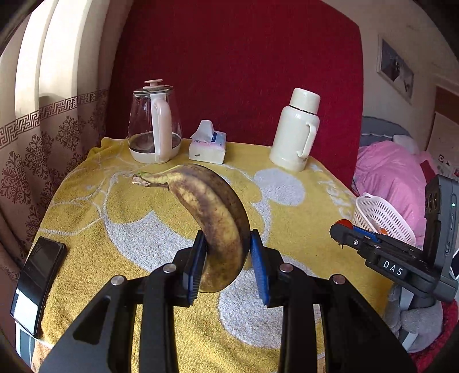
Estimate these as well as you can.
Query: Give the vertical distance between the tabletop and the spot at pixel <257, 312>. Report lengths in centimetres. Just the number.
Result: 0.0
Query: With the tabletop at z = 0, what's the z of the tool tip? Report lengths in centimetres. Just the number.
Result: 11.2
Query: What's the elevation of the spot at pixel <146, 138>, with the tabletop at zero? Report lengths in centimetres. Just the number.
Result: 6.0
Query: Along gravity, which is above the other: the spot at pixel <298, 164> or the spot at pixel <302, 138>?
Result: spot at pixel <302, 138>
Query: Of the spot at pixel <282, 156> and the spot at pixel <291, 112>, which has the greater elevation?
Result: spot at pixel <291, 112>
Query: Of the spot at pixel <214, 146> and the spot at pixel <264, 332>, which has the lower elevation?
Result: spot at pixel <264, 332>
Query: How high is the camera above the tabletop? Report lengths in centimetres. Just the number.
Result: 21.5
